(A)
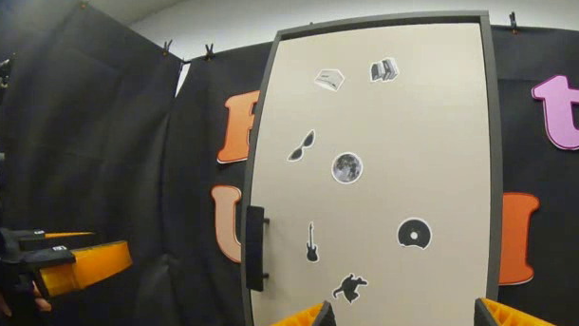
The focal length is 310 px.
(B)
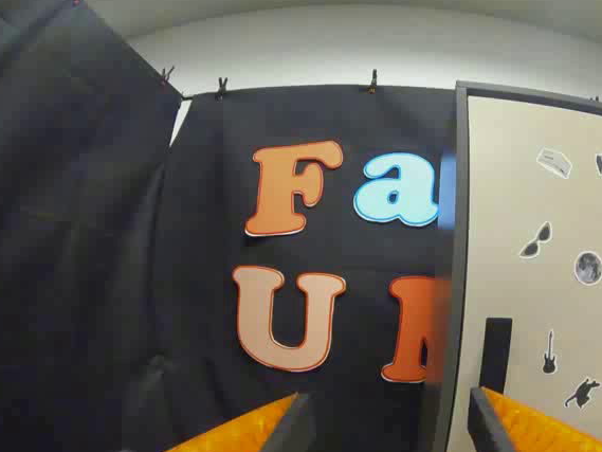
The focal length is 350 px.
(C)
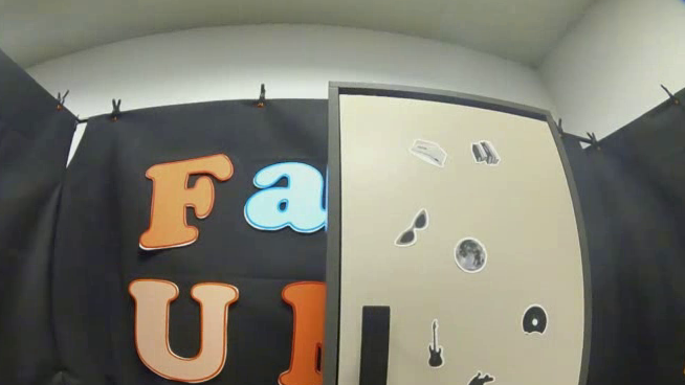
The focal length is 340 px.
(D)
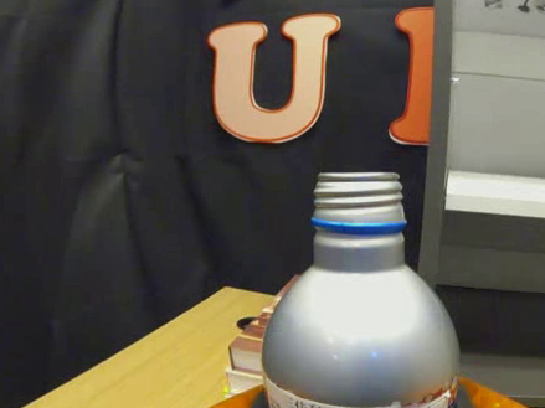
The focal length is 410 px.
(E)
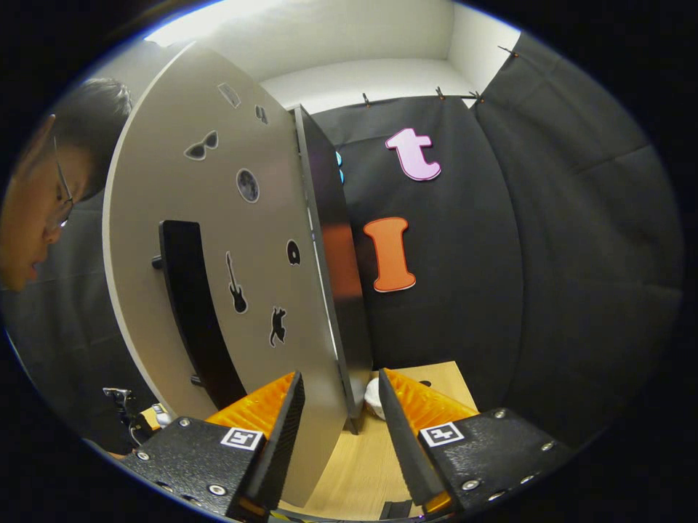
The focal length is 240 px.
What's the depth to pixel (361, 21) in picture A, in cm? 51.6
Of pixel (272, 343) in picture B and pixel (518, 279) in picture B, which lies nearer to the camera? pixel (518, 279) in picture B
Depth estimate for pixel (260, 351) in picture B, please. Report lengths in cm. 90.2
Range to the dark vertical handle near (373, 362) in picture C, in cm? 34.3
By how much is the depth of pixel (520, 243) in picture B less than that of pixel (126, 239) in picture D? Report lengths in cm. 64.7
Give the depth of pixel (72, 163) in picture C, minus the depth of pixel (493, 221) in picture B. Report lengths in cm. 52.2
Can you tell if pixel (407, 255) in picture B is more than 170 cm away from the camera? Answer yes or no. No
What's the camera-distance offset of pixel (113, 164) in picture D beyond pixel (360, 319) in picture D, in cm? 88.0
